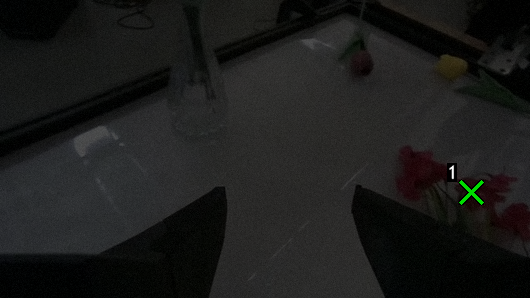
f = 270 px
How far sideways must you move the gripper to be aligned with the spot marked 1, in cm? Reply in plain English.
19.9 centimeters right, approximately.
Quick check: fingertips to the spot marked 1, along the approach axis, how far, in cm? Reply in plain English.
14.7 centimeters more.
